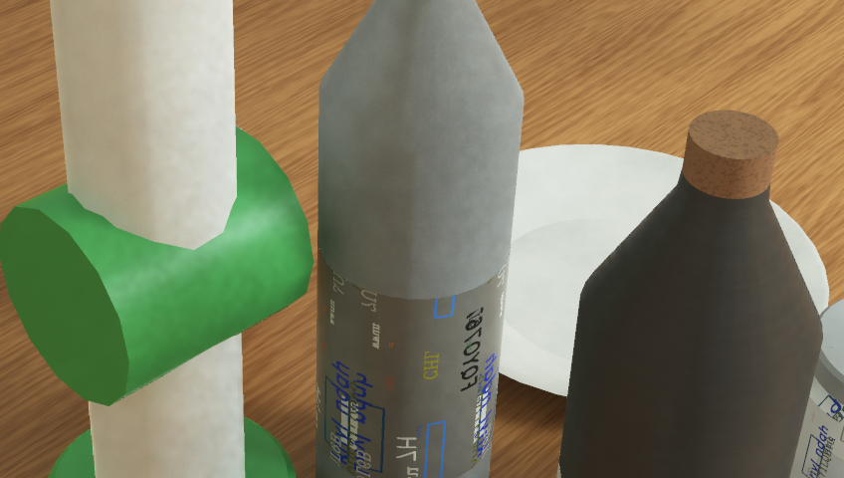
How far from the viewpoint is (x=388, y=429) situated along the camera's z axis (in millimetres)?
786

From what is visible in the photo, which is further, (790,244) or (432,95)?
(790,244)

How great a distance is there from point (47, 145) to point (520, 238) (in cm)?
31.3

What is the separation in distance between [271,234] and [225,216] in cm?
2.4

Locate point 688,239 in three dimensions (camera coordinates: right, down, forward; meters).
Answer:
(0.090, 0.000, 0.575)

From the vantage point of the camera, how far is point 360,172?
708mm

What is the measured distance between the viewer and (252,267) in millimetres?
710

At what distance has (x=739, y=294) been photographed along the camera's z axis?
575 mm

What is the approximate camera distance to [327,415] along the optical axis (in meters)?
0.808

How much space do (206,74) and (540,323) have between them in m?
0.368

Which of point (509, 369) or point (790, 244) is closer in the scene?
point (509, 369)

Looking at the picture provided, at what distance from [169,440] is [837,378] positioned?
11.64 inches

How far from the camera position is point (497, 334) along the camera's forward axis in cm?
78.4

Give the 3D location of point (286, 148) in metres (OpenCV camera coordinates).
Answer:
(-0.088, -0.059, 1.105)

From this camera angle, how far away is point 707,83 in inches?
47.01

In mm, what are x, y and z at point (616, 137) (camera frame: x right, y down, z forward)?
(130, -67, 1133)

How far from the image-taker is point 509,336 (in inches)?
37.51

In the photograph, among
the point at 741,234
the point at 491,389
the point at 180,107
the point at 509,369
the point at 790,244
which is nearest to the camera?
the point at 741,234

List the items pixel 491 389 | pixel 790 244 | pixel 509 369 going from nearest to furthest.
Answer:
1. pixel 491 389
2. pixel 509 369
3. pixel 790 244

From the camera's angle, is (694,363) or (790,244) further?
(790,244)

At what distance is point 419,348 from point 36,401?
254 millimetres

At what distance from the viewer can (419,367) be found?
763 mm

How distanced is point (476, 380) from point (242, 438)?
0.113m
